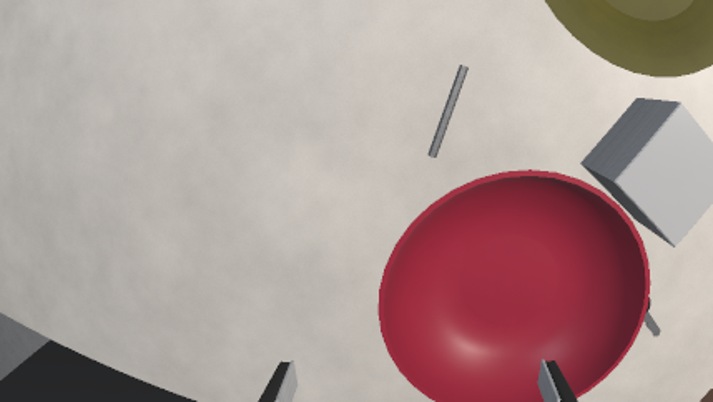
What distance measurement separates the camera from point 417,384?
0.250m

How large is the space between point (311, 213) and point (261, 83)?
0.083m

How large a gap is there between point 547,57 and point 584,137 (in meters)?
0.052

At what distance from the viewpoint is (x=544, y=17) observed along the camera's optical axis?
0.751ft

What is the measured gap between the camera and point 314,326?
0.297 metres

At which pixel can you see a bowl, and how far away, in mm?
[512,291], 267 mm

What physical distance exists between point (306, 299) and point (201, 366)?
0.360ft

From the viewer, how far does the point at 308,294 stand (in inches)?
11.50

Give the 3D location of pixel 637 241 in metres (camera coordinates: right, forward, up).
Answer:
(0.148, 0.211, -0.021)

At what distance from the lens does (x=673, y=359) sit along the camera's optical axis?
0.873ft

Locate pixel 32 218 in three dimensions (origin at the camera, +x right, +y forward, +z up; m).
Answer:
(-0.270, 0.317, -0.012)

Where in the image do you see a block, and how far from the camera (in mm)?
(660,166), 188 mm

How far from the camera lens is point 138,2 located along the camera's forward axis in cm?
26.2

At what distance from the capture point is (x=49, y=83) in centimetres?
28.6

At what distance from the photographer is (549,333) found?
268mm
